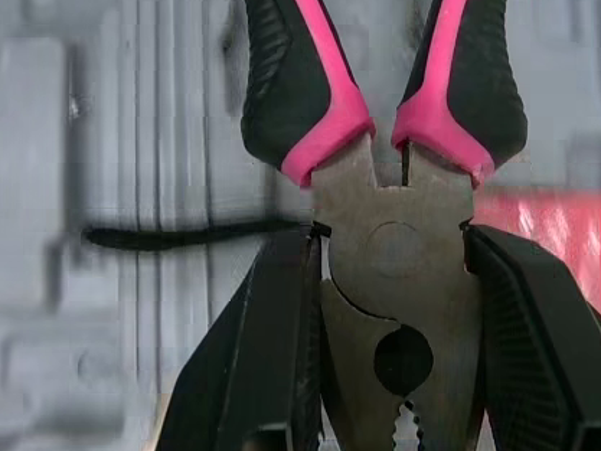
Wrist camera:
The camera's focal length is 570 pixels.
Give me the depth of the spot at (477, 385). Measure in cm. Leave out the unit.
8.3

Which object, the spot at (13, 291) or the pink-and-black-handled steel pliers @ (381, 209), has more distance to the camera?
spot at (13, 291)

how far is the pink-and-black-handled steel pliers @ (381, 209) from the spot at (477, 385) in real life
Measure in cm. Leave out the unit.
3.0

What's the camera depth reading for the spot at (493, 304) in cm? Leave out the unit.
7.8

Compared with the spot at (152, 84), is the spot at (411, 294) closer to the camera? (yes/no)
Yes

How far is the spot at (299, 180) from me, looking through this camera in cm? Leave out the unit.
9.1

